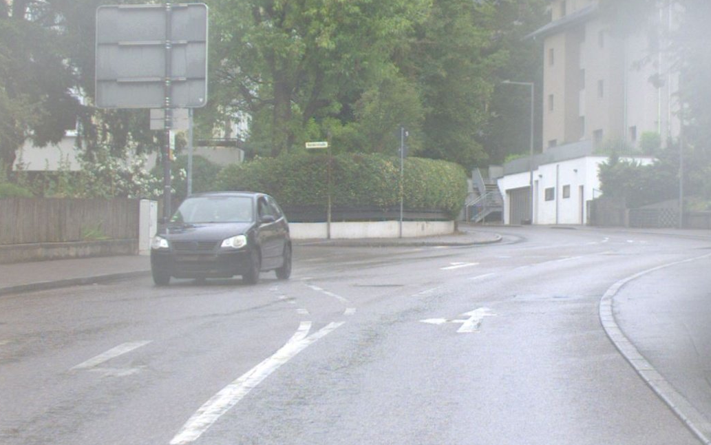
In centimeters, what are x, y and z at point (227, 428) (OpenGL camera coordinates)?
(-79, -127, -1465)

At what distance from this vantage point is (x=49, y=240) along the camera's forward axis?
41254mm

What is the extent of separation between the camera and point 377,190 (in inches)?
2623

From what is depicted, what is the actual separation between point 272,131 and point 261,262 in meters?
34.4

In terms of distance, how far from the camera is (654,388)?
1784cm

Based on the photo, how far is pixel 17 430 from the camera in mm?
14845

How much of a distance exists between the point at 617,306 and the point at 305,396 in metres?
12.8

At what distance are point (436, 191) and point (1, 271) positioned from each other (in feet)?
112

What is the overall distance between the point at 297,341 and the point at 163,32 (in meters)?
26.9

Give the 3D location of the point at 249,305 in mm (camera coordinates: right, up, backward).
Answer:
(-1322, -1033, -29552)

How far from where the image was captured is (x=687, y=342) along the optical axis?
21.8 m

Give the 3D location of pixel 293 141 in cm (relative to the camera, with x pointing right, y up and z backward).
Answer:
(-179, 233, -6850)

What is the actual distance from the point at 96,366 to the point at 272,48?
1911 inches

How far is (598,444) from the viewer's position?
13.9 metres

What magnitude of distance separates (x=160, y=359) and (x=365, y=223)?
46.0m

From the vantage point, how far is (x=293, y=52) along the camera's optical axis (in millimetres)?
67101

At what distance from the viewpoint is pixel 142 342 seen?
22469 mm

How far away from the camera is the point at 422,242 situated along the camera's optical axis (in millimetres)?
64879
